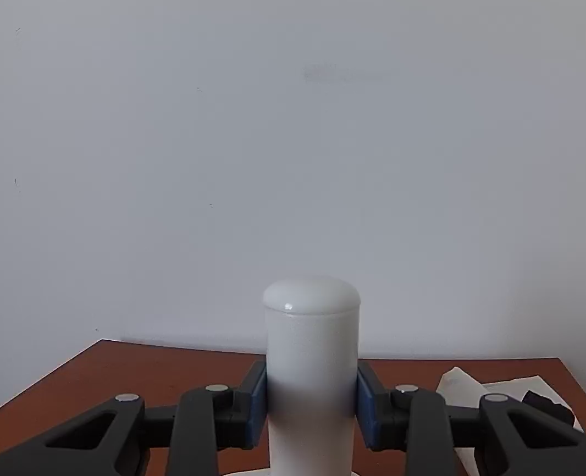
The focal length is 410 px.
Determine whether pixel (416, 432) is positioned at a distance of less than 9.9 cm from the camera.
yes
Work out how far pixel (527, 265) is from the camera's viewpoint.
34.3 cm
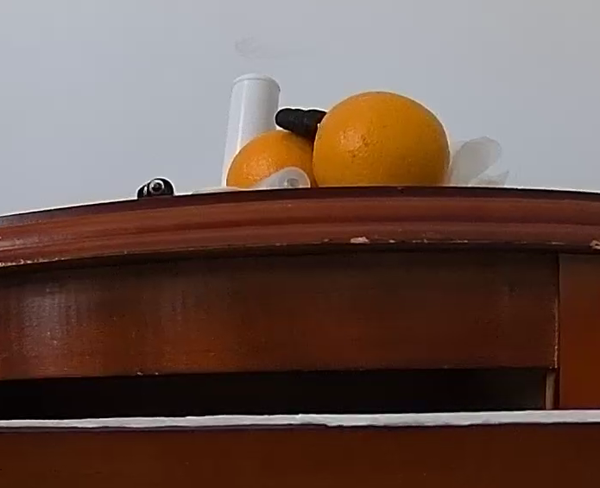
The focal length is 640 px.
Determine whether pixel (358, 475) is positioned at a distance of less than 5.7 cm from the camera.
no
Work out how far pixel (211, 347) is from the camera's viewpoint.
20.9 cm
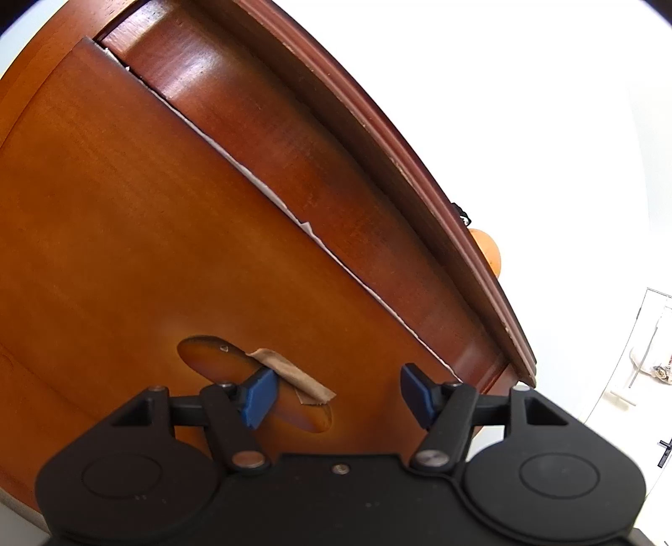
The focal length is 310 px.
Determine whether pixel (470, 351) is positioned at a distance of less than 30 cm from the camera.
yes
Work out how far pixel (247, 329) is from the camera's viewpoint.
14.0 cm
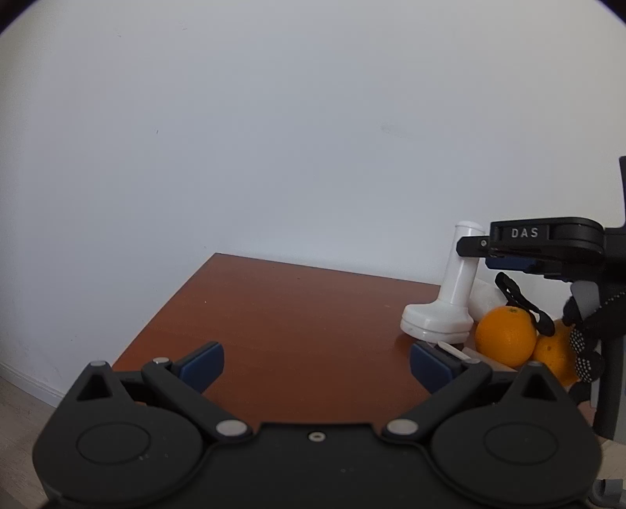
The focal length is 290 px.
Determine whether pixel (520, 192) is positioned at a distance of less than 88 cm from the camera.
yes
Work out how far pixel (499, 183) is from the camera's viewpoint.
48.6 cm
